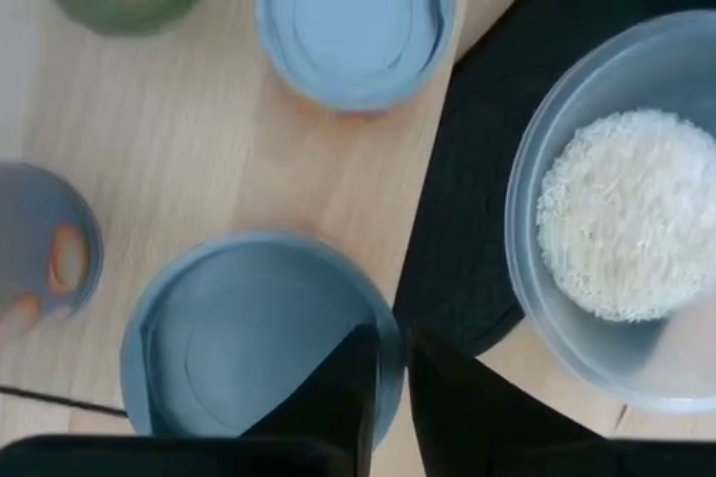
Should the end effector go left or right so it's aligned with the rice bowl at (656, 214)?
right

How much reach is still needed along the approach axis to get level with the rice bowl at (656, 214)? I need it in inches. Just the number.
4.5

